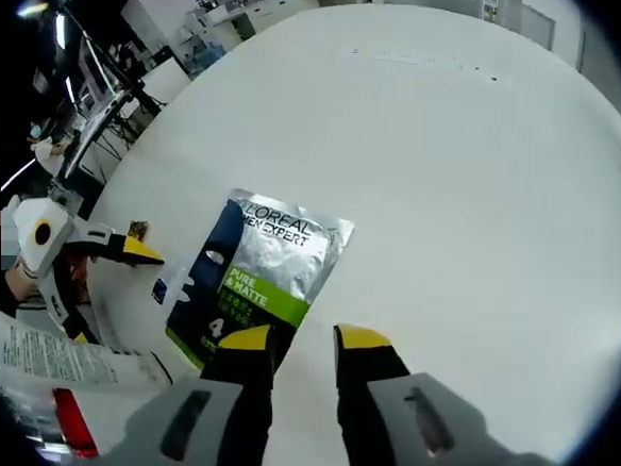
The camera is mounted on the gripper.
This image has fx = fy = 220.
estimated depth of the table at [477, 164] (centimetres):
14.4
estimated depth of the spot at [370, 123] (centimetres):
19.2
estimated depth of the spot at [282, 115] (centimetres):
23.8
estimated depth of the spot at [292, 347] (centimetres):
13.3
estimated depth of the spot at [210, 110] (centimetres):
31.4
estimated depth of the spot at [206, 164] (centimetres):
24.3
